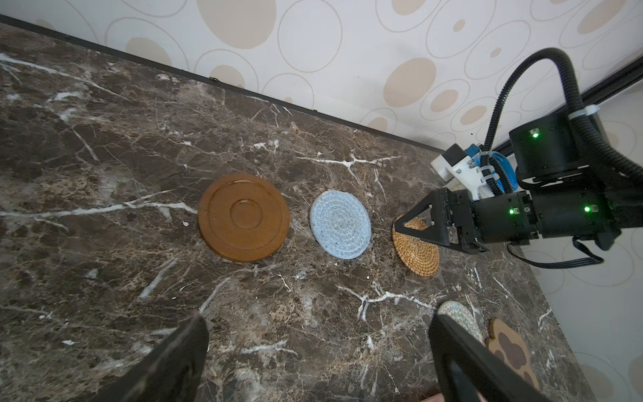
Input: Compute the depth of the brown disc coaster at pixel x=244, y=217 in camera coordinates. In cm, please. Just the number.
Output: 27.9
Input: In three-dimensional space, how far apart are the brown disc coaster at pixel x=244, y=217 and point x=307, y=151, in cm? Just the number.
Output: 16.3
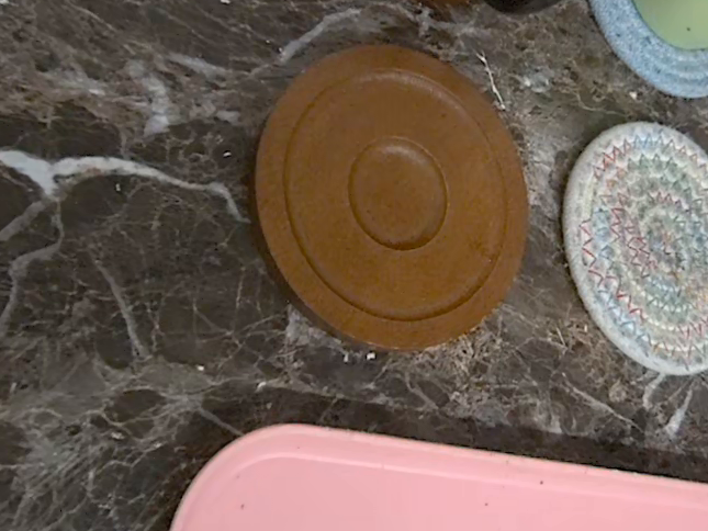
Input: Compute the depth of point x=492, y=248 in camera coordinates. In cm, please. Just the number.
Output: 28.3
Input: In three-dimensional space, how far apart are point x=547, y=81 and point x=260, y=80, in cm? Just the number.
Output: 13.0
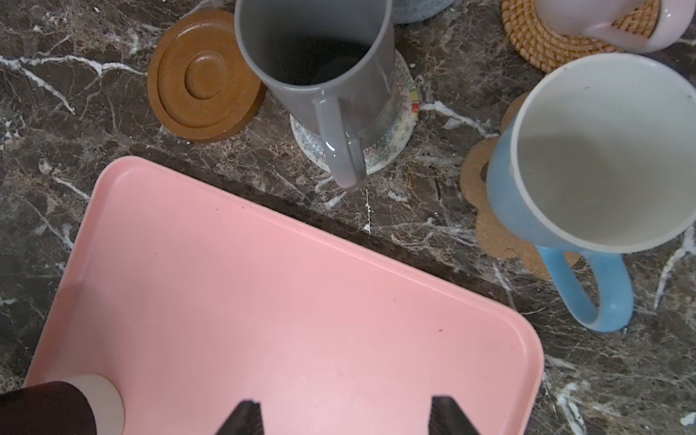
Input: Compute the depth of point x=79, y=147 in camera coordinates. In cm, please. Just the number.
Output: 33.4
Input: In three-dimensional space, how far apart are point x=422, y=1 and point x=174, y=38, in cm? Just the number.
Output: 21.6
